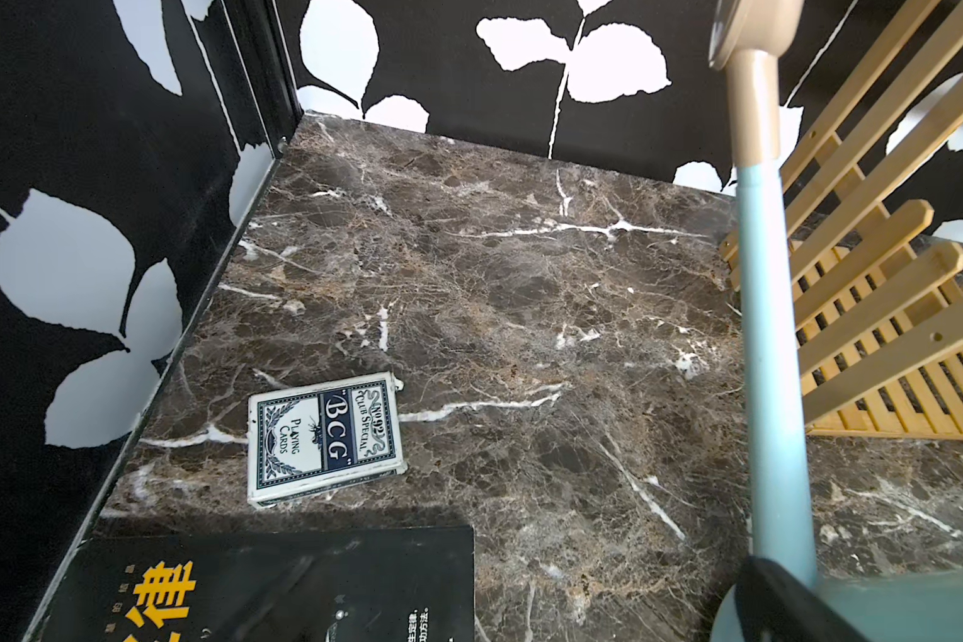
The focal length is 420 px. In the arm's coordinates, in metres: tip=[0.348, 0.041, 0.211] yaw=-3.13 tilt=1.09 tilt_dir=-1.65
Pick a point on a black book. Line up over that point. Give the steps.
Black book: pixel (153, 598)
Spot straight below the gripper: (472, 625)
Error right in the picture ≈ -0.163 m
Error up in the picture ≈ 0.008 m
Picture right, in the arm's axes = (cos(yaw), sin(yaw)) = (cos(-3.13), sin(-3.13)) = (-1.000, -0.012)
Picture up, in the arm's axes = (-sin(yaw), cos(yaw)) = (0.012, -1.000)
Move = error right × picture right + error up × picture up = -0.163 × (-1.000, -0.012) + 0.008 × (0.012, -1.000) = (0.163, -0.006) m
Target = tip + move = (0.348, 0.041) + (0.163, -0.006) = (0.511, 0.035) m
Length of the move = √(0.163² + (-0.006)²) = 0.163 m
Already lined up (within 0.02 m)? 0.163 ≥ 0.02, so no
